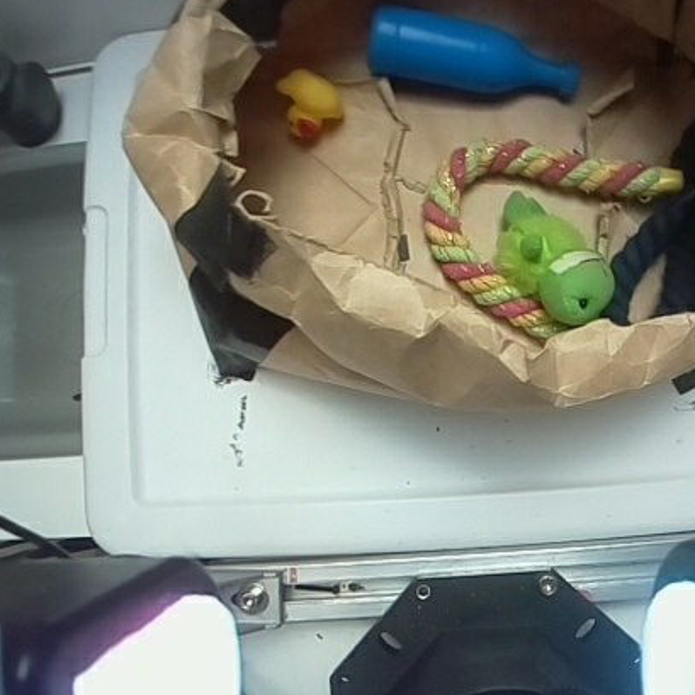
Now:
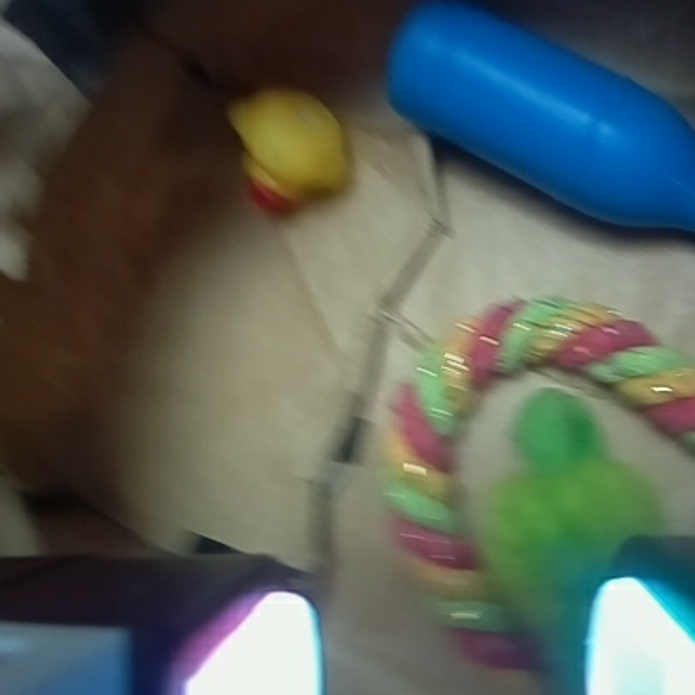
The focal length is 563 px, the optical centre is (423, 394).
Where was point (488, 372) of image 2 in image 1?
[464, 182]
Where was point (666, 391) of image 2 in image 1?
[549, 158]
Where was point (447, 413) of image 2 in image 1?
[453, 206]
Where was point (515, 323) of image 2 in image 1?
[466, 154]
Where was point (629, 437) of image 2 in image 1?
[536, 192]
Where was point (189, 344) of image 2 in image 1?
[283, 226]
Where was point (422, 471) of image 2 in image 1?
[448, 237]
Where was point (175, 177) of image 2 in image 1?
[240, 137]
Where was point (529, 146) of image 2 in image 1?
[448, 65]
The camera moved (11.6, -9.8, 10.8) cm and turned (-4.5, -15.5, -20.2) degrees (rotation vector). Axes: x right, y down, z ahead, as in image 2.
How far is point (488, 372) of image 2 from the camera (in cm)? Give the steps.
Same point in image 1: (464, 182)
Lens distortion: small
Without the rotation = (464, 182) rotated by (4.5, 15.5, 20.2) degrees = (715, 171)
Disparity in x = 715 - 488 = 227 px
Pixels from centre = 715 - 423 = 292 px
Depth = (focal length * move right - pixels from centre * move ahead) / disparity = (563 * 11.6 - 292 * 10.8) / 227 = (6530.8 - 3153.6) / 227 = 3377.2 / 227 = 14.9 cm
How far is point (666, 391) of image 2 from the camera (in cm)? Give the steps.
Same point in image 1: (549, 158)
Lens distortion: small
Without the rotation = (549, 158) rotated by (4.5, 15.5, 20.2) degrees = (829, 168)
Disparity in y = 168 - 391 = -223 px
Pixels from centre = 168 - 394 = -226 px
Depth = (focal length * move down - pixels from centre * move ahead) / disparity = (563 * (-9.8) - (-226) * 10.8) / (-223) = (-5517.4 - (-2440.8)) / (-223) = -3076.6 / (-223) = 13.8 cm
